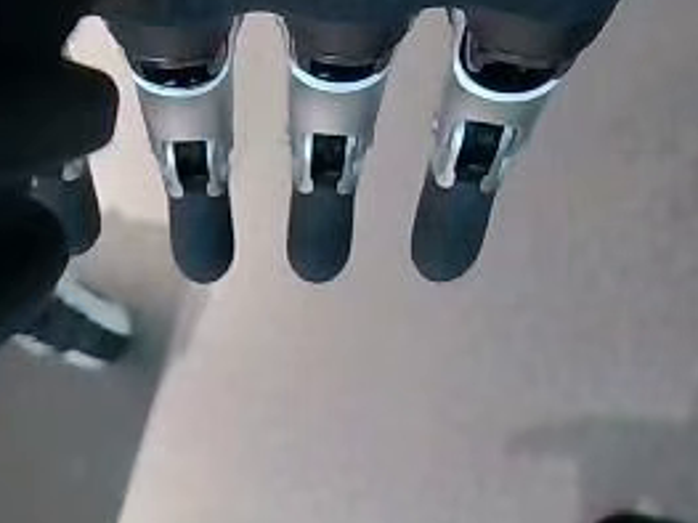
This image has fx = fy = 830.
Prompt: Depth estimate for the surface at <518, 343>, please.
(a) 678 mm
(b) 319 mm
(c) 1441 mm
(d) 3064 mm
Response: (a)

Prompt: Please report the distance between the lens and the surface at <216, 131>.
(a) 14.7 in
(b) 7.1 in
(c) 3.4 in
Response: (b)

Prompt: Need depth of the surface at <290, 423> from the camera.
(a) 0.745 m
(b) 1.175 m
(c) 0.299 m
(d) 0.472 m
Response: (a)

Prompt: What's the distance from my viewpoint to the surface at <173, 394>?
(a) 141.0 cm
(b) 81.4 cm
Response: (b)

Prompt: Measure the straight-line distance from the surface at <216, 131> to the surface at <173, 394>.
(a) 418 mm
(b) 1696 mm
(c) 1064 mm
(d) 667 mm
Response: (d)

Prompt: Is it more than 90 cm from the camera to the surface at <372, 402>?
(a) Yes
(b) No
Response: (b)

